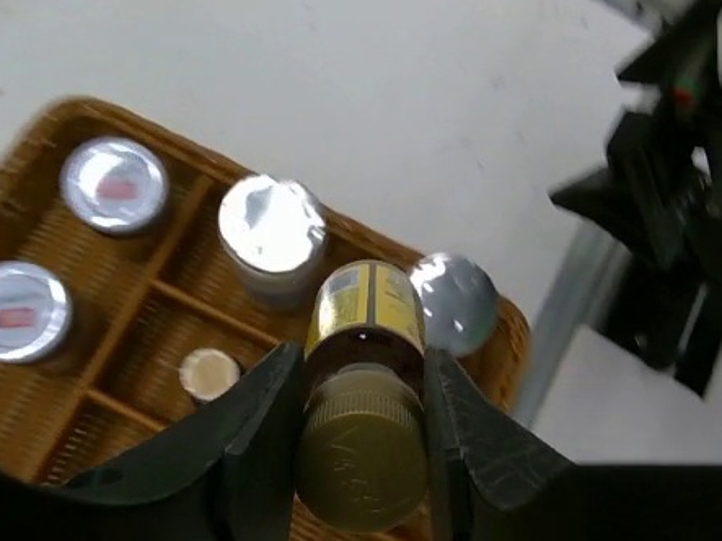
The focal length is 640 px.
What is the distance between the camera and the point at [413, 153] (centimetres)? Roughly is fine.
Close to 56cm.

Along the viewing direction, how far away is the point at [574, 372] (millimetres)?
About 527mm from the camera.

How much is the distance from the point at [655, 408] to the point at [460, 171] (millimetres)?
Straight line: 264mm.

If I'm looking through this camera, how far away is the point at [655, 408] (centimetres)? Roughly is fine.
Estimated at 53cm.

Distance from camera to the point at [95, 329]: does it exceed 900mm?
no

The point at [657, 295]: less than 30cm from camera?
no

